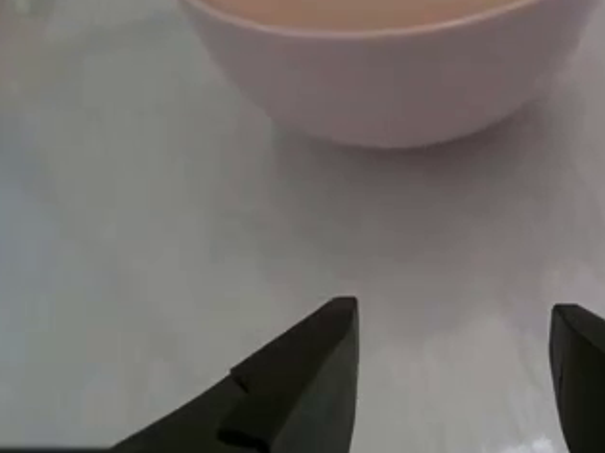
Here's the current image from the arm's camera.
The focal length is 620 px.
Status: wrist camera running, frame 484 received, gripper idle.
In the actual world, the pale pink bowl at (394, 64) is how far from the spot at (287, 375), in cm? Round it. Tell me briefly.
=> About 15 cm apart.
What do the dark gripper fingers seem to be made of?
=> Black plastic or rubber
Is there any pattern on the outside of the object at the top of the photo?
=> No, its outer side looks plain and smooth with no pattern.
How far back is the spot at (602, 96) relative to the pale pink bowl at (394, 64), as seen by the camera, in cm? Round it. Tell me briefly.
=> The spot at (602, 96) sits 8 cm further back.
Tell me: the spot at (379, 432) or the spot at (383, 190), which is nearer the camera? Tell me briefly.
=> Looks like the spot at (379, 432).
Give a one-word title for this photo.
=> Bowl
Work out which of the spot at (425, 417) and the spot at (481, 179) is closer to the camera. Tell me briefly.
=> The spot at (425, 417).
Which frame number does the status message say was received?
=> The status message says frame 484 was received.
